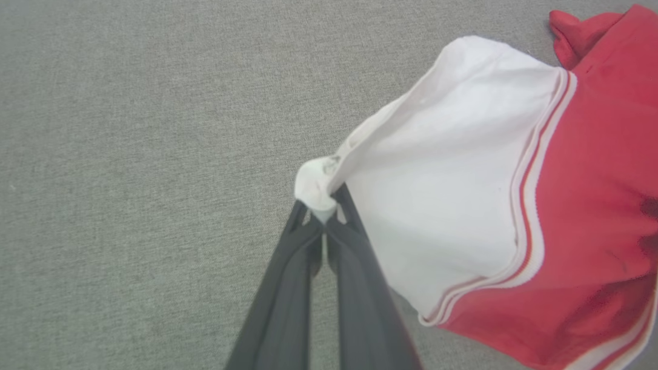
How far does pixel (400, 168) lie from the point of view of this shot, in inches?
roughly 5.4 inches
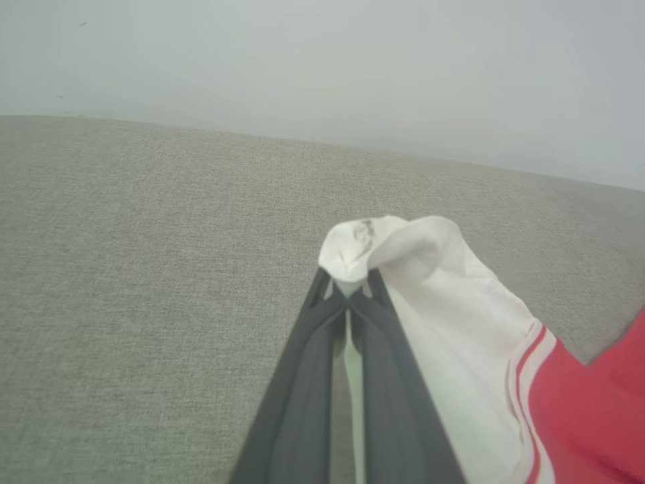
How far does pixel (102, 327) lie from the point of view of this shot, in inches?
roughly 7.5 inches
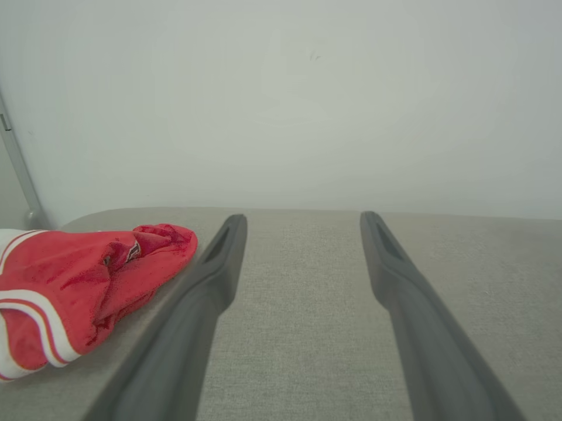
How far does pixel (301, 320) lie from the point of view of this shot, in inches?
roughly 10.8 inches
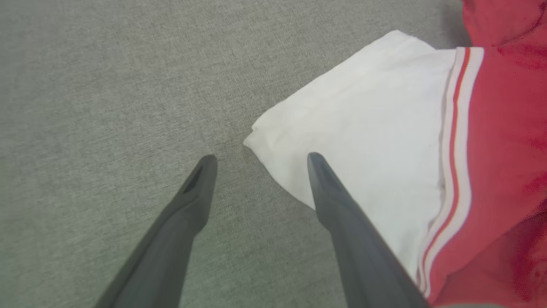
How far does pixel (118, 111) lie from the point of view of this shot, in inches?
roughly 5.4 inches
